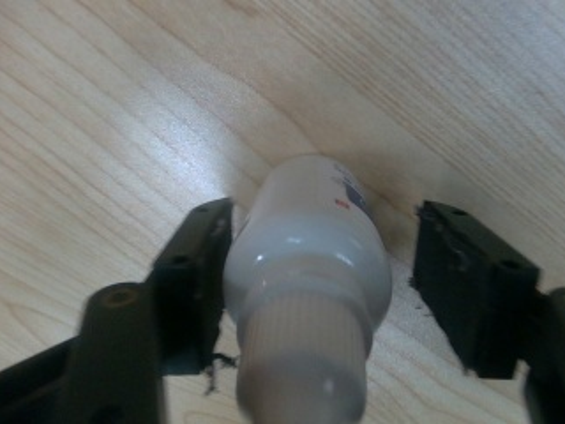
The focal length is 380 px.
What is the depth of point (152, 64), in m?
0.104
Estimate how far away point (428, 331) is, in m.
0.127
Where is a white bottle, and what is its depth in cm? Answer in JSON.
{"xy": [308, 264], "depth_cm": 6.4}
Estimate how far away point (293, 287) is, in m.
0.062
